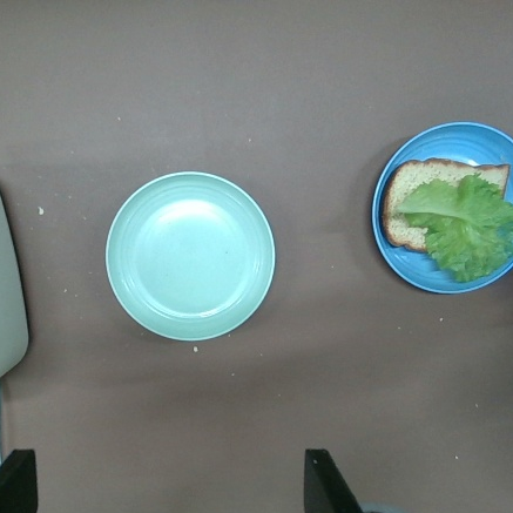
width (the leaf at (474, 228)) ... 5.0 inches
Euclidean distance the blue plate at (472, 143) to the bread at (414, 173) ... 3.3 inches
sensor-to-blue plate at (472, 143) distance ... 21.1 inches
